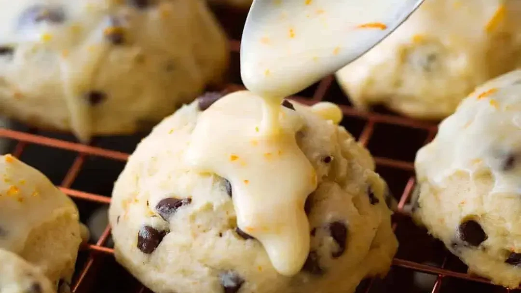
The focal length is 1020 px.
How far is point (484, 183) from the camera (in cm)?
17.7
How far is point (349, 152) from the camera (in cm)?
18.4
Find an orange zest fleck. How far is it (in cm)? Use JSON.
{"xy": [372, 25], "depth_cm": 15.9}
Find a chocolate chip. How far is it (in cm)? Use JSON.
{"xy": [41, 15], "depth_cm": 20.7}
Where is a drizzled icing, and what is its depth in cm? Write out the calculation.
Position in the image: (260, 172)
Edges: (226, 96), (301, 267)
Size in pixels = √((301 - 226)² + (267 - 96)²) = 187 px
Real size ≈ 3.1 cm
Depth = focal length × real size / size in pixels = 1020 × 3.1 / 187 = 16.9 cm
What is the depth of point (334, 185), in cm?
17.6
